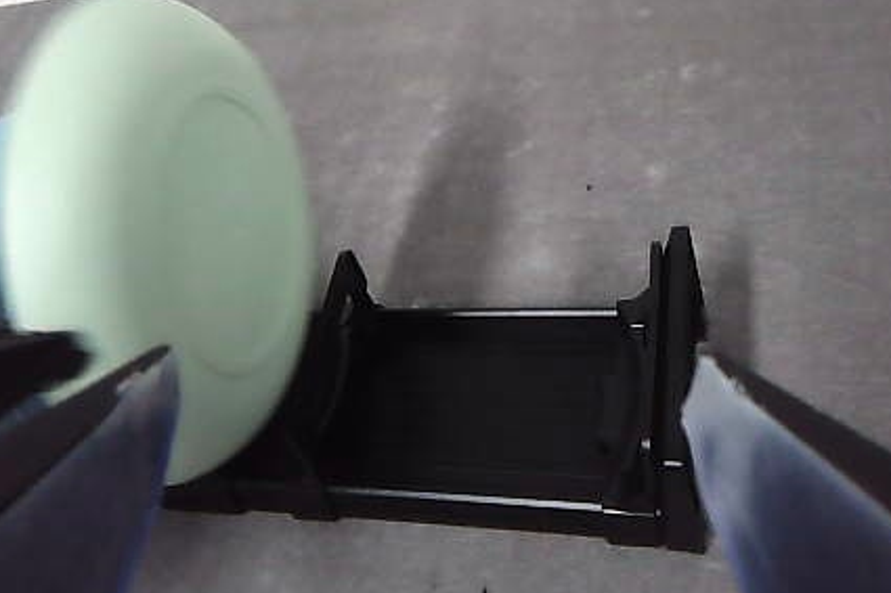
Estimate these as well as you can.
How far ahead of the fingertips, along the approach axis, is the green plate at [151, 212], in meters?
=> 0.197 m.
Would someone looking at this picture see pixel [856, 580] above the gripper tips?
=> No.
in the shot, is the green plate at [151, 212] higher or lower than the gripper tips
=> Higher.
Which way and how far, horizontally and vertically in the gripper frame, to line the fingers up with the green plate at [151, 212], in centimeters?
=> 10.1 cm to the left and 5.8 cm down.
